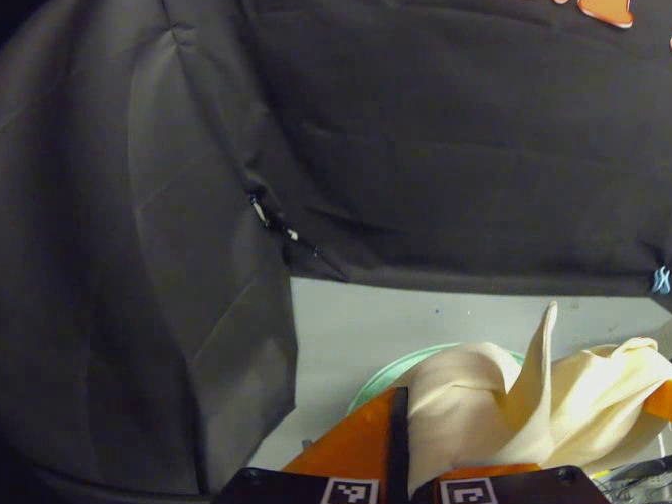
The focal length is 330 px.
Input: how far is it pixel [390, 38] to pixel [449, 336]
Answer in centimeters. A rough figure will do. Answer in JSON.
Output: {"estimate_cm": 101}
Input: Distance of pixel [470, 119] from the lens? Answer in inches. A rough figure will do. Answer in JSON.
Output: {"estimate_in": 25}
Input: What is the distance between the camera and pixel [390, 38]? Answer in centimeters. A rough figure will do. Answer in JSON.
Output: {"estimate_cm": 52}
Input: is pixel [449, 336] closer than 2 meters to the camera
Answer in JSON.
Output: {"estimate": true}
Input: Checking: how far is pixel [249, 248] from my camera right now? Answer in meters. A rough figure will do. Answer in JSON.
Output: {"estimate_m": 0.96}
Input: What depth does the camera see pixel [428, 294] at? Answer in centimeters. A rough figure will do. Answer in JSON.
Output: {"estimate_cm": 115}
